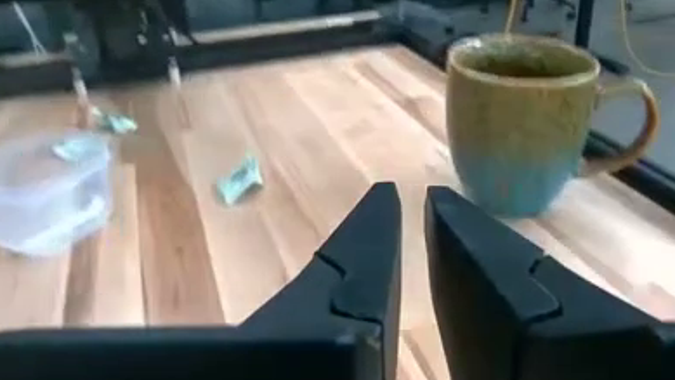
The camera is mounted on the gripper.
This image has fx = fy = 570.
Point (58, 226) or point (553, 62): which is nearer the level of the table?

It's point (58, 226).

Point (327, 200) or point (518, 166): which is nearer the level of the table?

Point (327, 200) is lower.

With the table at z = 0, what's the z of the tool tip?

The tips are 17.9 cm up.

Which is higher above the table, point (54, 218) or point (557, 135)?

Point (557, 135) is higher.

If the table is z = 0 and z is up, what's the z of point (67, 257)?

Its height is 0.0 cm.

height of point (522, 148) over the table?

Its height is 6.6 cm.

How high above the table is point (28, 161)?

It's 4.4 cm up.

